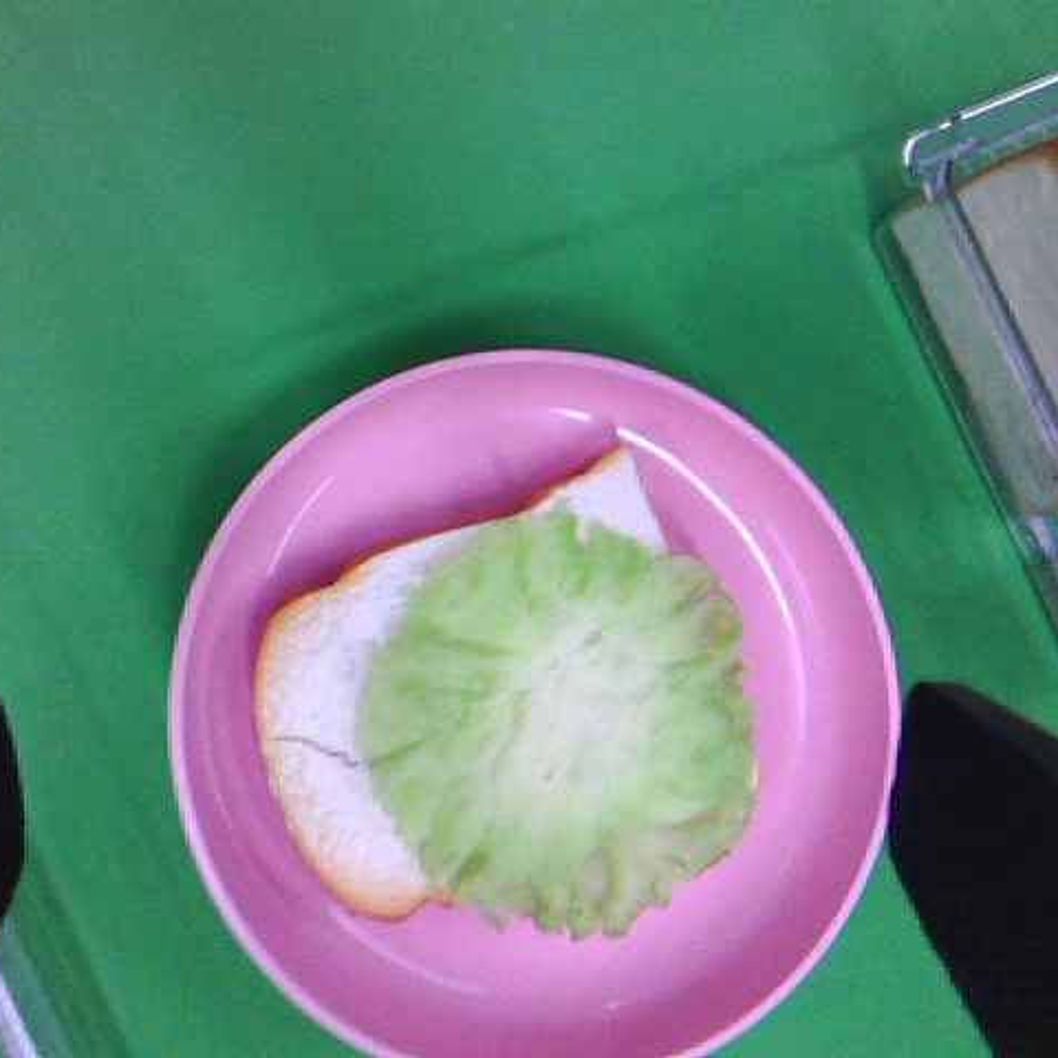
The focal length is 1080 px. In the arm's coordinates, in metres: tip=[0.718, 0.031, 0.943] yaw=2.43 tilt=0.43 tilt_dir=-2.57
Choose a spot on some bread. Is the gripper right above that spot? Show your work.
Bread: at (320, 640)
Spot straight below the gripper: (354, 626)
Error right in the image ≈ -0.010 m
Error up in the image ≈ -0.004 m
Image right, in the arm's axes = (cos(yaw), sin(yaw)) = (cos(2.43), sin(2.43)) = (-0.757, 0.653)
Image up, in the arm's axes = (-sin(yaw), cos(yaw)) = (-0.653, -0.757)
Move = error right · image right + error up · image up = -0.010 · (-0.757, 0.653) + (-0.004) · (-0.653, -0.757) = (0.010, -0.004) m
Target = tip + move = (0.718, 0.031) + (0.010, -0.004) = (0.728, 0.027) m
Distance to move = √(0.010² + (-0.004)²) = 0.011 m
Lined up (within 0.02 m)? 0.011 < 0.02, so yes
